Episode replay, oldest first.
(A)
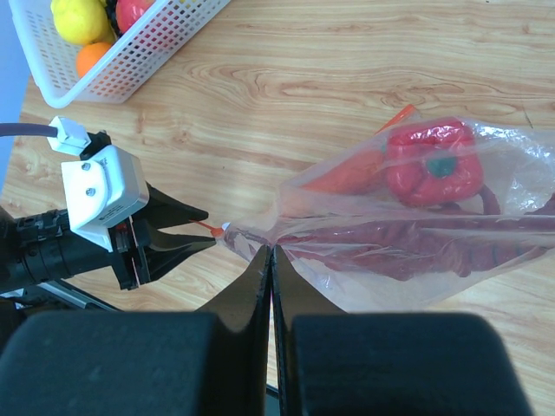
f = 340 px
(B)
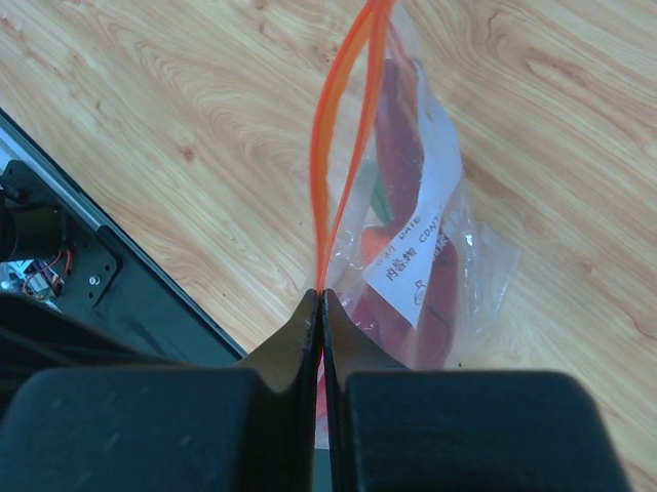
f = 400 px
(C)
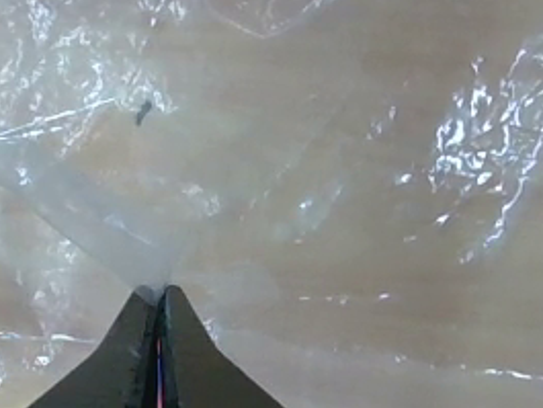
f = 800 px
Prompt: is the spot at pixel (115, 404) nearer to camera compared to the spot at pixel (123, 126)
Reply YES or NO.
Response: YES

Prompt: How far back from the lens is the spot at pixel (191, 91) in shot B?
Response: Roughly 39.9cm

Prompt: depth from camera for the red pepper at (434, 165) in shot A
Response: Roughly 32.2cm

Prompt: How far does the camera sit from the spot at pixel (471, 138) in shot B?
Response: Roughly 32.2cm

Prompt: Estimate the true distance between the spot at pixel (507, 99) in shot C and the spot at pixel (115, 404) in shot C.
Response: Roughly 15.7cm

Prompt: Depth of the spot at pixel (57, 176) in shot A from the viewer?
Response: Roughly 59.2cm

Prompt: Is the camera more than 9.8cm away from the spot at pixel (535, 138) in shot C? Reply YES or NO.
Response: YES

